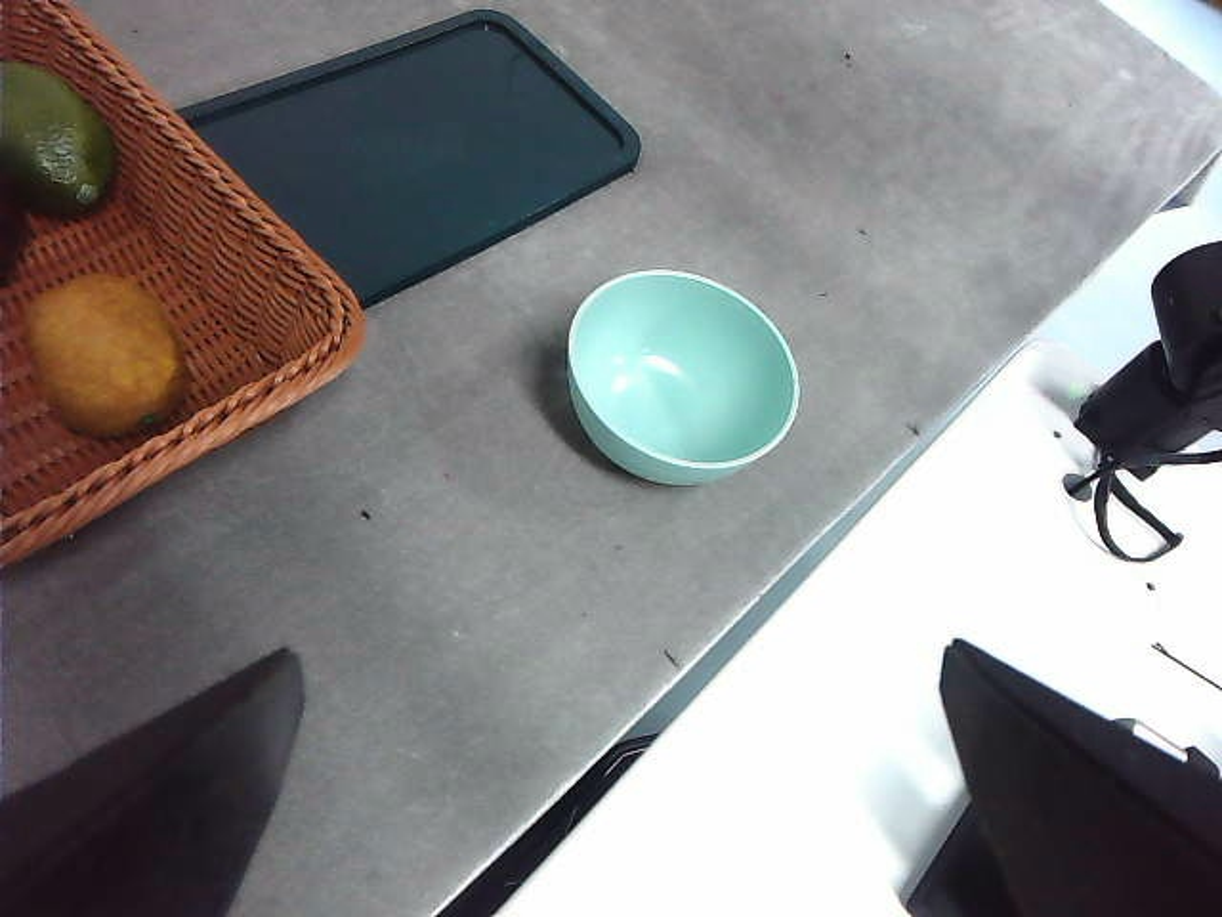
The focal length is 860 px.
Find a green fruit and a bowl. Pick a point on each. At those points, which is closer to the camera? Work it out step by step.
Green fruit: pixel (58, 148), depth ~ 39.6 cm
Bowl: pixel (680, 371), depth ~ 48.3 cm
Comparison: 39.6 < 48.3
Answer: green fruit
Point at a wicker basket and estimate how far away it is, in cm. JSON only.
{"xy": [264, 316], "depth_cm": 41.3}
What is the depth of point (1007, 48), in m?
0.782
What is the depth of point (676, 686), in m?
0.408
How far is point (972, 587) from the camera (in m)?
0.472
